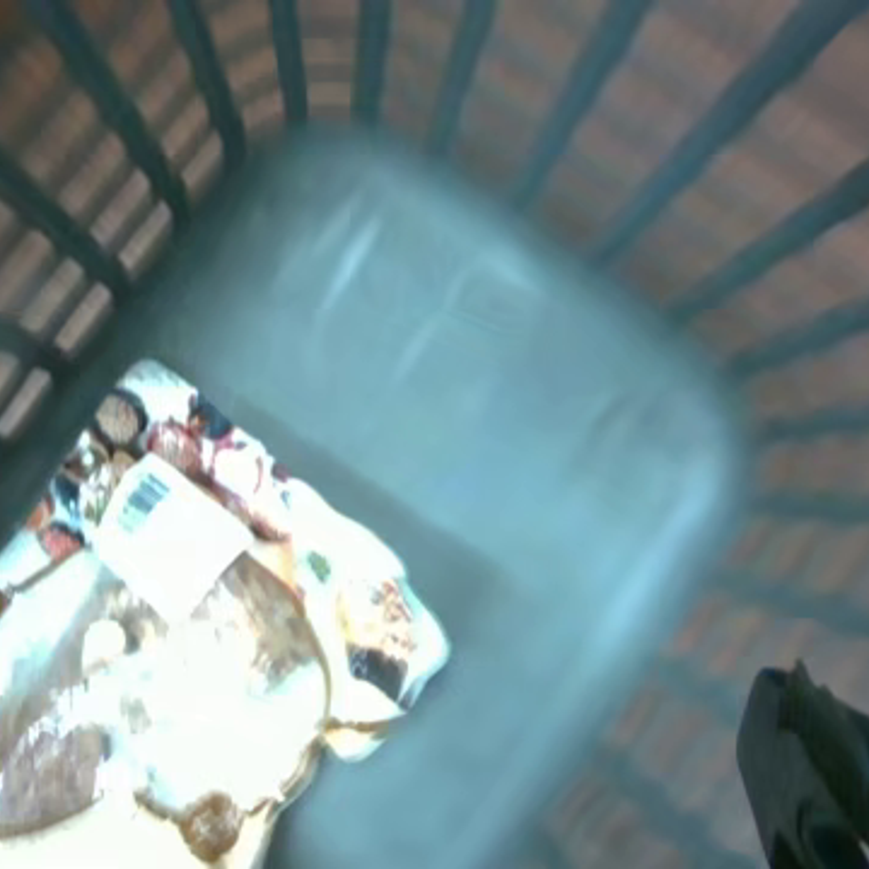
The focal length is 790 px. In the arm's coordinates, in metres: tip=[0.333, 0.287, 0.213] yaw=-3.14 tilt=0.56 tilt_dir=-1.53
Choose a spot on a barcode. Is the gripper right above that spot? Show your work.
Barcode: pixel (148, 493)
Going straight down, the gripper lands at: (358, 591)
Gap right in the image ≈ -0.072 m
Gap up in the image ≈ 0.032 m
Image right, in the arm's axes = (cos(yaw), sin(yaw)) = (cos(-3.14), sin(-3.14)) = (-1.000, -0.002)
Image up, in the arm's axes = (-sin(yaw), cos(yaw)) = (0.002, -1.000)
Move = gap right × image right + gap up × image up = -0.072 × (-1.000, -0.002) + 0.032 × (0.002, -1.000) = (0.072, -0.032) m
Goal = tip + move = (0.333, 0.287) + (0.072, -0.032) = (0.405, 0.255) m
Length of the move = √(0.072² + (-0.032)²) = 0.079 m
Lined up (within 0.02 m)? 0.079 ≥ 0.02, so no
